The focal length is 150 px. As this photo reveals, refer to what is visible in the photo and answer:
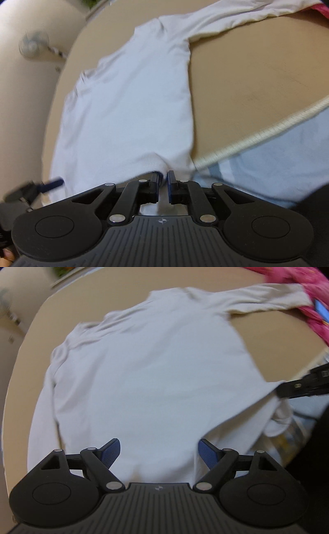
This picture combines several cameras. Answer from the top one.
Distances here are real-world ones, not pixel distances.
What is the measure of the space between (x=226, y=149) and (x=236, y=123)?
4.2cm

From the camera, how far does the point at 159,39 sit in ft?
1.077

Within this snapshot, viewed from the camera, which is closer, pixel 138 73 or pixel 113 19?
pixel 138 73

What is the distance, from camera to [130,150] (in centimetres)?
28.6

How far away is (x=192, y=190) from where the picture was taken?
0.272ft

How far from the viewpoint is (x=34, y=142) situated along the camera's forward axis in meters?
1.388

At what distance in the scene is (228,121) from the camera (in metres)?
0.212

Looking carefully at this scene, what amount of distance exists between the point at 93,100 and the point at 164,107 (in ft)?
0.865

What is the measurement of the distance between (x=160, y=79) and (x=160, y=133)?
0.380ft

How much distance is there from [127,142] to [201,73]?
192mm

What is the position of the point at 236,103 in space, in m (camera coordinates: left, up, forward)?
(-0.117, 0.049, 0.211)

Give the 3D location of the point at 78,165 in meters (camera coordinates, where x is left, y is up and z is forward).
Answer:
(0.232, -0.085, 0.387)

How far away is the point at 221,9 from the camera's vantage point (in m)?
0.252

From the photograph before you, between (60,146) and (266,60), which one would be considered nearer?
(266,60)

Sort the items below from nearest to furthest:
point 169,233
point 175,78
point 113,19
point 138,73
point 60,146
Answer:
1. point 169,233
2. point 175,78
3. point 138,73
4. point 60,146
5. point 113,19

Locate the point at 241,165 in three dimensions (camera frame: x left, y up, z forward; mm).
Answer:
(-111, -41, 185)

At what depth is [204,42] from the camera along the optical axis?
27.1cm

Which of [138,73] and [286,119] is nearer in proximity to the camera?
[286,119]

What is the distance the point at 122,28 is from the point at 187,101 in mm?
520

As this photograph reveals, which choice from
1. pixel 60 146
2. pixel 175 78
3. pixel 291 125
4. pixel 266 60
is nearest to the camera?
pixel 291 125

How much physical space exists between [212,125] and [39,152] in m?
1.955

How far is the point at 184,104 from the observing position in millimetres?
251

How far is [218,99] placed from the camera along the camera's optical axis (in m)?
0.228
